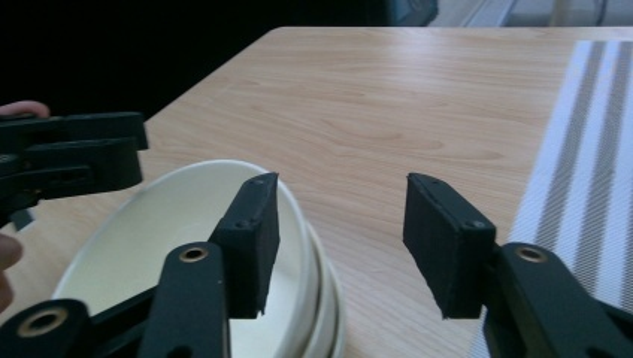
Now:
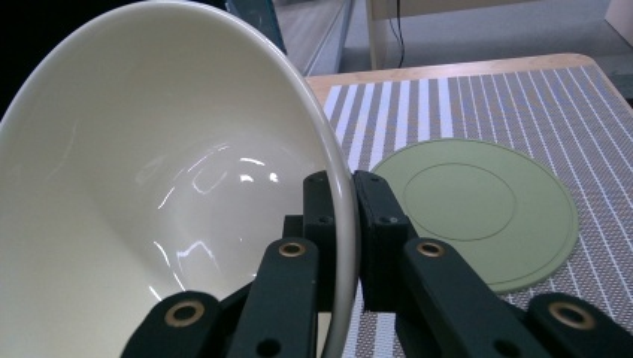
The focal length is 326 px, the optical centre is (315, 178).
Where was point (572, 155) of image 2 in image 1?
out of view
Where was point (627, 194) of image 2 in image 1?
out of view
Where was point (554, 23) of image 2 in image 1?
out of view
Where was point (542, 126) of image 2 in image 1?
out of view
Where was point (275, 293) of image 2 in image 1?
on the gripper
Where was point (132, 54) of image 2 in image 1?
out of view
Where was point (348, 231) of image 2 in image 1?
moved
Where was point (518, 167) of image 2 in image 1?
out of view
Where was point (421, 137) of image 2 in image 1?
out of view
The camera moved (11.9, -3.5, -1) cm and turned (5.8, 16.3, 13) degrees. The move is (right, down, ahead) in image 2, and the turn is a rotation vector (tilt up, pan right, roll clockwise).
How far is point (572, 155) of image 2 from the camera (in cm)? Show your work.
In image 1: out of view, so can't triangulate
Estimated depth ~ 27.6 cm
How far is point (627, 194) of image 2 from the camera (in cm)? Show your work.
In image 1: out of view, so can't triangulate
Estimated depth ~ 23.9 cm
